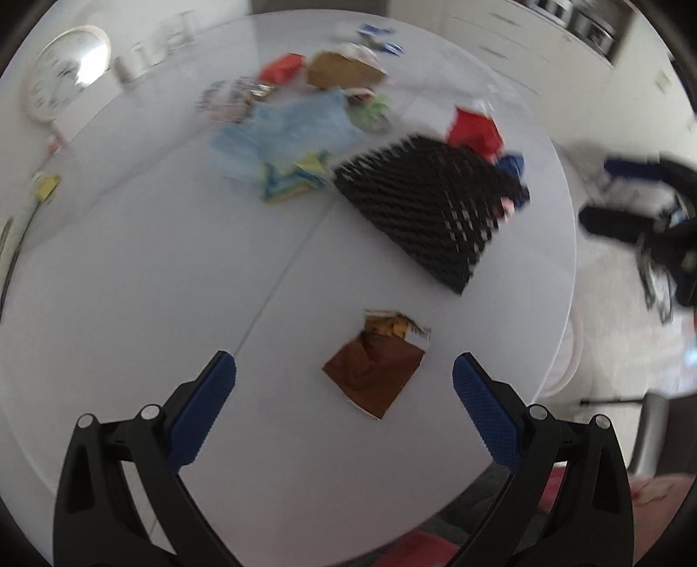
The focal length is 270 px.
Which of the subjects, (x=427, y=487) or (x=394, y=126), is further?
(x=394, y=126)

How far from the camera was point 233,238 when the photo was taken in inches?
7.91

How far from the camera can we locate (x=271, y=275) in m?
0.19

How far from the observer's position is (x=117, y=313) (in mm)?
175

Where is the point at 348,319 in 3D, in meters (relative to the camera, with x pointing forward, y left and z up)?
(0.180, -0.003, -0.024)

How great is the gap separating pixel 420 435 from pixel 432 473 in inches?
1.26

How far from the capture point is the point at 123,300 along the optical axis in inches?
7.08

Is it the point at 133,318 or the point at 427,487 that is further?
the point at 133,318

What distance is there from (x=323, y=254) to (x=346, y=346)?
73mm

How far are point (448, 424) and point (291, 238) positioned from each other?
178 mm

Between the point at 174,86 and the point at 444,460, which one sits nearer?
the point at 444,460

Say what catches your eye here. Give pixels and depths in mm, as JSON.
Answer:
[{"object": "brown wrapper", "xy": [375, 367], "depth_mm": 158}]

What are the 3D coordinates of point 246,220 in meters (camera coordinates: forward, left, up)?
(0.207, 0.080, 0.052)

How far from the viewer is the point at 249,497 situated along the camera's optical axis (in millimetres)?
133

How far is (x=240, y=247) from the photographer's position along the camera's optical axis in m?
0.20

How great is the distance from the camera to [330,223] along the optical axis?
0.677 ft

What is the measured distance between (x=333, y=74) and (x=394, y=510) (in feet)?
1.33

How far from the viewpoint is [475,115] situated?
0.20 m
